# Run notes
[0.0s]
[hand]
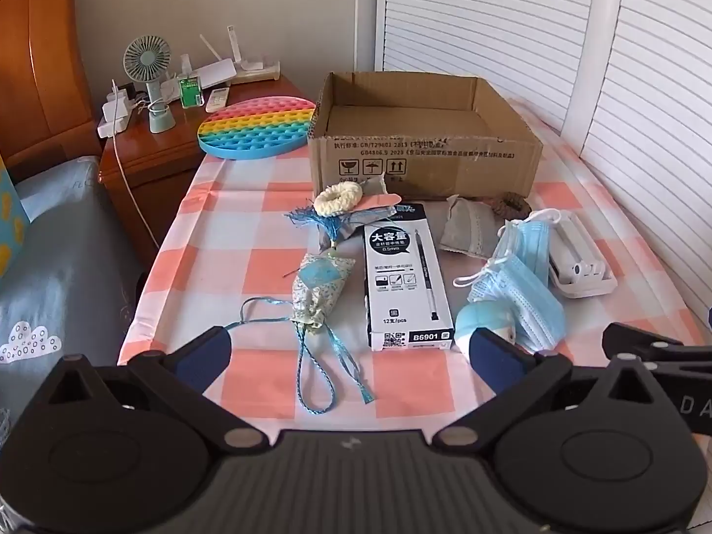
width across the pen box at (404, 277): 6.2 centimeters
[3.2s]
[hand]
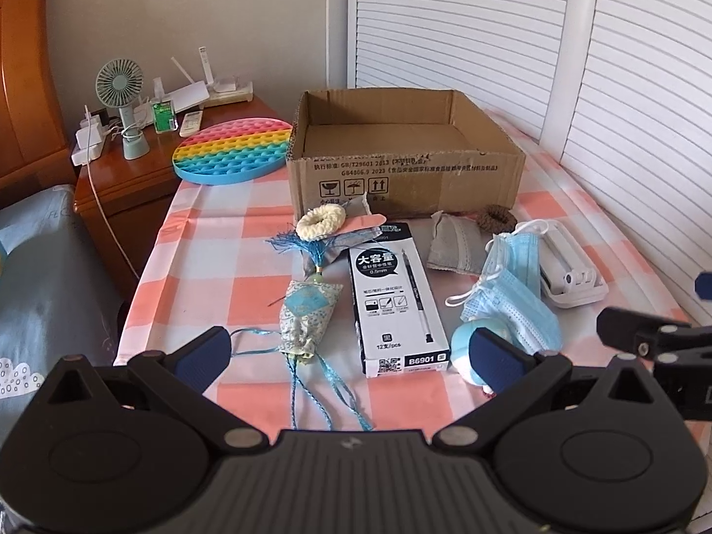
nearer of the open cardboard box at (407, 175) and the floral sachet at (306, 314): the floral sachet
